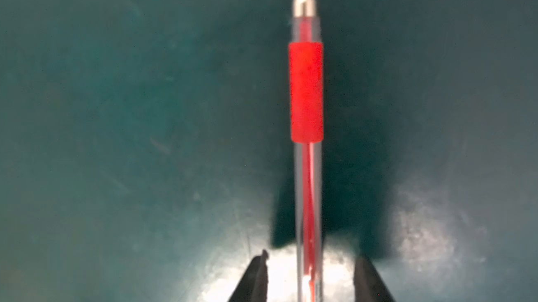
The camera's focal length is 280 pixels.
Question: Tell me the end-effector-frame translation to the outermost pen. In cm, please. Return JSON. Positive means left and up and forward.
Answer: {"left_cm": 0.0, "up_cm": 6.7, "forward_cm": 2.5}

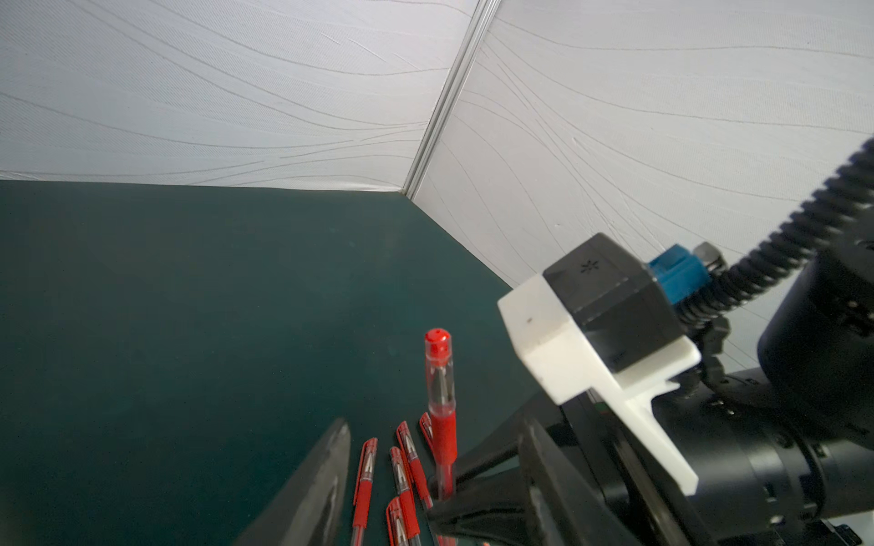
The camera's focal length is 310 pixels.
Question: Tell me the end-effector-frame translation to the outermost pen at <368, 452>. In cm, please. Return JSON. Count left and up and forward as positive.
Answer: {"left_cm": 5.7, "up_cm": -17.5, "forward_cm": 11.0}

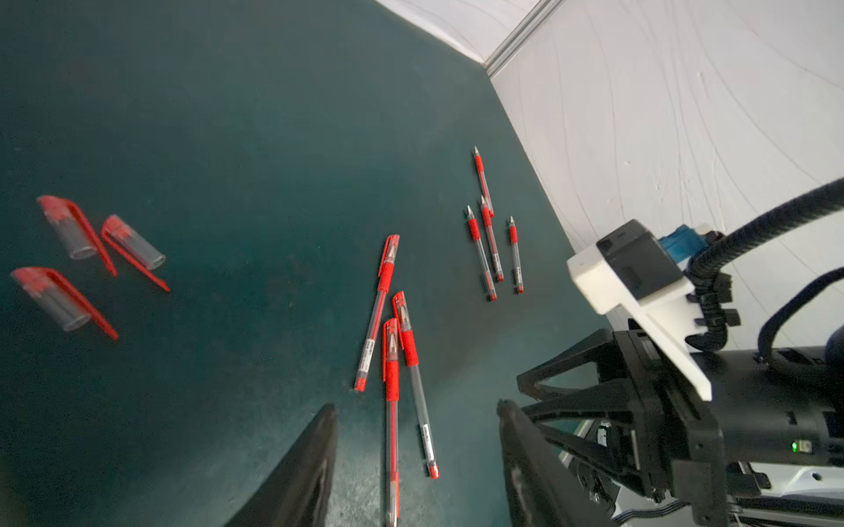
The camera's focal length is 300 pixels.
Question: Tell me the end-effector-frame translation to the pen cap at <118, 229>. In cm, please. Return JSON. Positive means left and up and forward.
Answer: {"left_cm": 17.8, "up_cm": 2.1, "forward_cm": 10.0}

